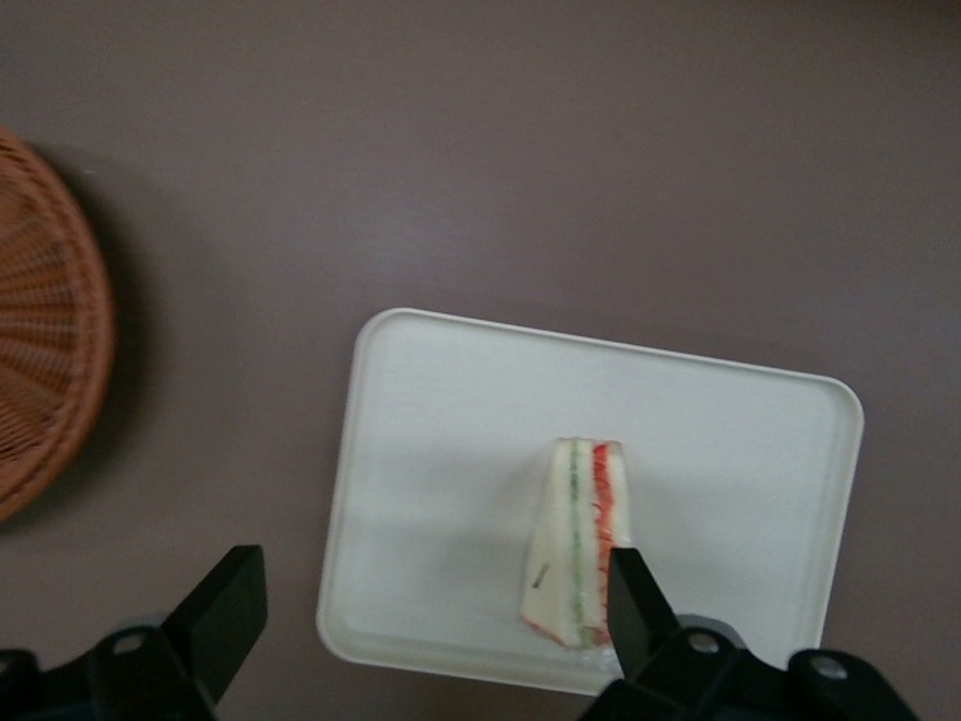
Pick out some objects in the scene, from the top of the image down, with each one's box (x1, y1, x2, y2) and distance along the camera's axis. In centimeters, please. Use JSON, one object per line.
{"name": "brown wicker basket", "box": [0, 128, 114, 521], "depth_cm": 40.5}
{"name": "white rectangular tray", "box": [317, 309, 863, 694], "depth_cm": 44.1}

